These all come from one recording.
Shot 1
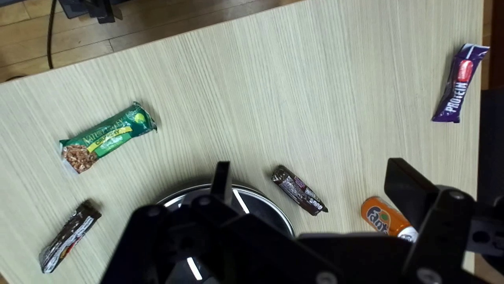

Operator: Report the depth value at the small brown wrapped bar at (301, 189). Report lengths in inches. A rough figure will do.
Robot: 20 inches
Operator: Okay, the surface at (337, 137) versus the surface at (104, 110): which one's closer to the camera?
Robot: the surface at (104, 110)
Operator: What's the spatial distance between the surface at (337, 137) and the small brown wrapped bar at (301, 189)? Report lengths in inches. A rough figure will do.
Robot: 5 inches
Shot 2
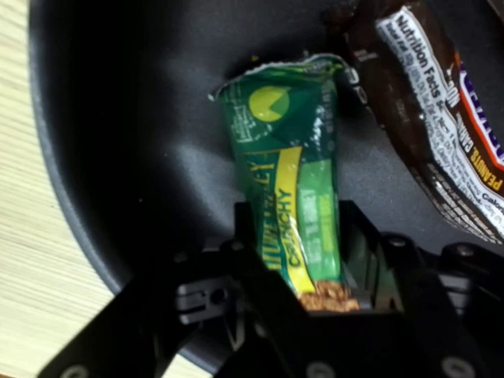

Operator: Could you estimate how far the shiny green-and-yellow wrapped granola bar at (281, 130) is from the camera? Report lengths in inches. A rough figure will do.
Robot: 5 inches
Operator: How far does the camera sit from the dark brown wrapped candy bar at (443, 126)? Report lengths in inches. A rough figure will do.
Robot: 6 inches
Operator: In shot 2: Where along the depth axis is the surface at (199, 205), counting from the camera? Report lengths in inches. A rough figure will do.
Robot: 7 inches
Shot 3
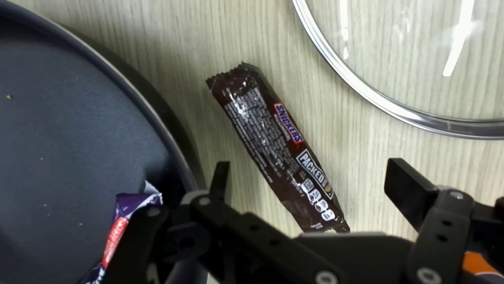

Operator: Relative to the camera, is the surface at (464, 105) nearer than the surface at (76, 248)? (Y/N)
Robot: Y
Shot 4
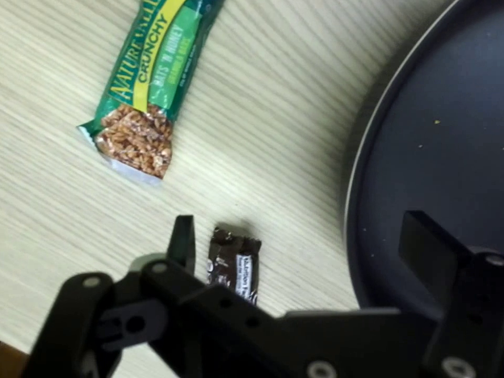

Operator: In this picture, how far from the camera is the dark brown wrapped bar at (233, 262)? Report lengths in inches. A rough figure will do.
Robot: 9 inches
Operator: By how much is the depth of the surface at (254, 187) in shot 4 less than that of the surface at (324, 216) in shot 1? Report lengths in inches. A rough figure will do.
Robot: 13 inches
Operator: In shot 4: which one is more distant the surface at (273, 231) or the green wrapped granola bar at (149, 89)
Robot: the surface at (273, 231)
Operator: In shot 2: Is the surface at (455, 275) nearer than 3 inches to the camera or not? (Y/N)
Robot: N
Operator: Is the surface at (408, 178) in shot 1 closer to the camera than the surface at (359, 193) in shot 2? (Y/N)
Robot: Y
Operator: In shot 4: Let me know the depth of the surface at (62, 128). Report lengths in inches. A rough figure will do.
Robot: 9 inches
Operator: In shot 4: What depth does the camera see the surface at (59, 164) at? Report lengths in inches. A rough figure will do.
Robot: 9 inches
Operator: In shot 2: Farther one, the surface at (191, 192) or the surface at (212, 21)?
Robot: the surface at (191, 192)
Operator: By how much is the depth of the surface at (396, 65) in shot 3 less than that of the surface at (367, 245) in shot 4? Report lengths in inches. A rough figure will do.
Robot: 3 inches
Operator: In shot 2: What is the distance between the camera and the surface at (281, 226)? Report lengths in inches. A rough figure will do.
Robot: 6 inches
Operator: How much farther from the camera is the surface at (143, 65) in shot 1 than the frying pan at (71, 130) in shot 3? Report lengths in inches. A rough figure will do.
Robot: 8 inches
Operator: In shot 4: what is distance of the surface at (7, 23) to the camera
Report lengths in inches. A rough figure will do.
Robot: 8 inches
